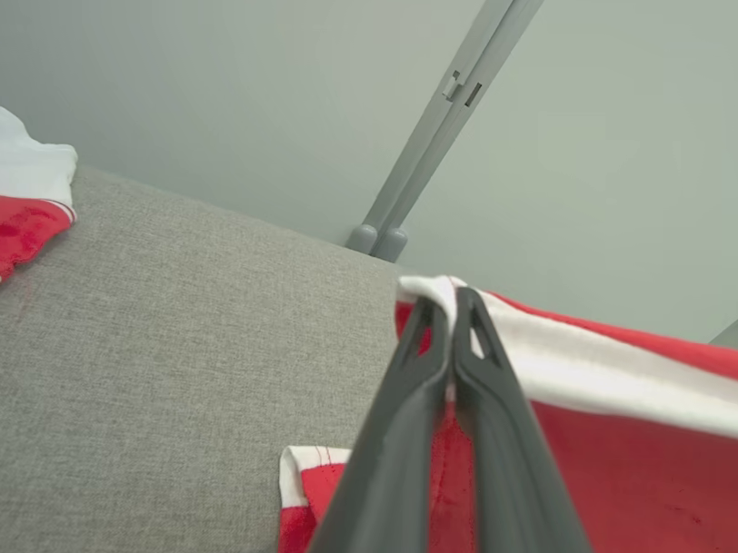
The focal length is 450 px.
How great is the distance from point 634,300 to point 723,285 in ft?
0.72

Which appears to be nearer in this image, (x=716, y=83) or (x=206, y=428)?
(x=206, y=428)

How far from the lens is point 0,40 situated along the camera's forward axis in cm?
49.1

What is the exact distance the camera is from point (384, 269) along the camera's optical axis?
391mm

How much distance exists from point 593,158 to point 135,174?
0.64m

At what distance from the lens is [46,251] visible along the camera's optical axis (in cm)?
23.8

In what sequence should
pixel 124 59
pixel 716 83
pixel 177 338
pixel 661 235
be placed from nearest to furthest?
pixel 177 338 → pixel 124 59 → pixel 716 83 → pixel 661 235

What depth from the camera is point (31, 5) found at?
47.4 cm

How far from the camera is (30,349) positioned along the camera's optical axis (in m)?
0.20

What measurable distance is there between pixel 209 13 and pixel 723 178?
2.715 ft

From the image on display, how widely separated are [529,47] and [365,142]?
0.799 feet

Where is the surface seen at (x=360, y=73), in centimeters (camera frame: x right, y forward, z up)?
(-0.9, 54.2, 24.6)

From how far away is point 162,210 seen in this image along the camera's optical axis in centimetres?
31.7

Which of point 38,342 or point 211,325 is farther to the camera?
point 211,325

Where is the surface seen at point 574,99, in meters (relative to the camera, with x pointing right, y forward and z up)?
(0.290, 0.593, 0.251)

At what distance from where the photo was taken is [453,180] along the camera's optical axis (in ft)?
2.15

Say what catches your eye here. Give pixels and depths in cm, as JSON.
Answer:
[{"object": "grey post", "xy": [439, 119], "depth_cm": 59.0}]

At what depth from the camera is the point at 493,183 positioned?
2.186 ft
